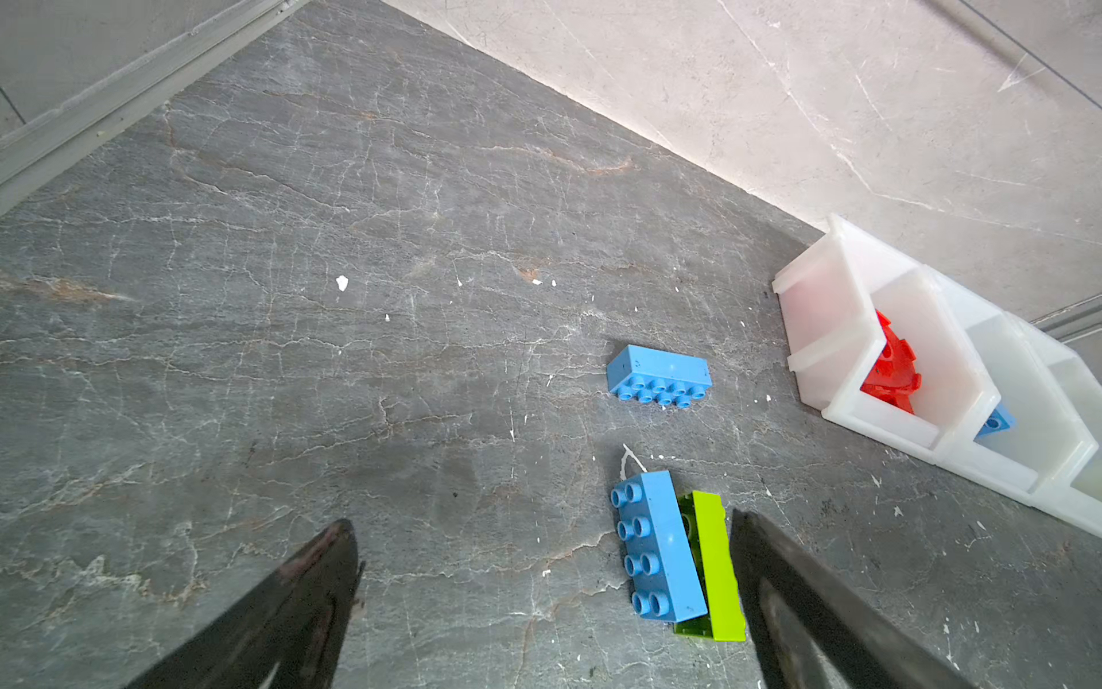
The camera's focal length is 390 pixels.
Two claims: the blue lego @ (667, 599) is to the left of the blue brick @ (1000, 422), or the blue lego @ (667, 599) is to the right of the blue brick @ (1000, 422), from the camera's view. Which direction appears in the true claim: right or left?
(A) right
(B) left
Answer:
B
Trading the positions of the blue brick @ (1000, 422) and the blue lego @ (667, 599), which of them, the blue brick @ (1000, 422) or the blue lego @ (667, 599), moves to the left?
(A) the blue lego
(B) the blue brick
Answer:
B
